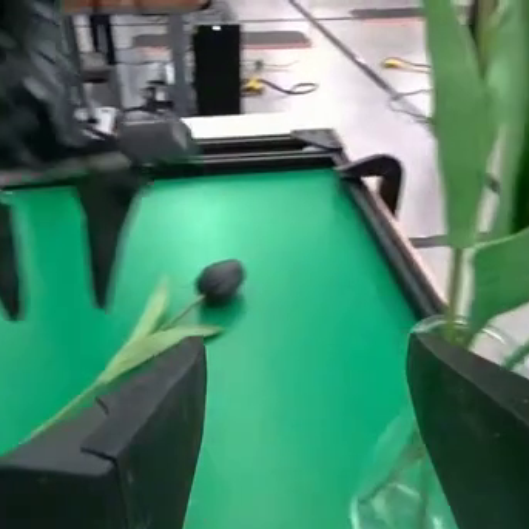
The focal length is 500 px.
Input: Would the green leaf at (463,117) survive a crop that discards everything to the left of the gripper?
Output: yes
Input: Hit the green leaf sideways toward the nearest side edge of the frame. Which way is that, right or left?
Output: right
